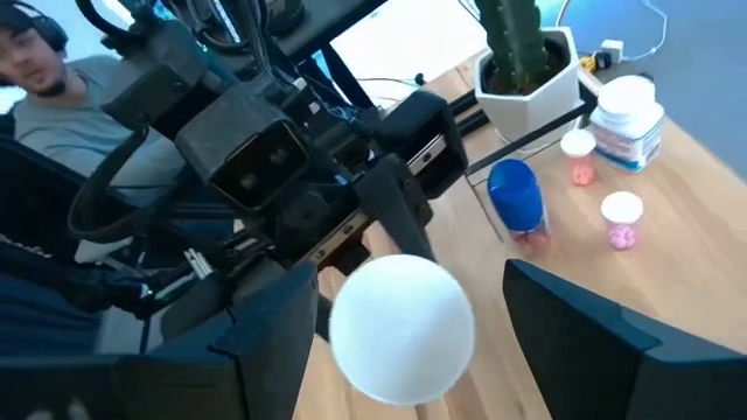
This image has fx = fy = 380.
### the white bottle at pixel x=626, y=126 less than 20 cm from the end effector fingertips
no

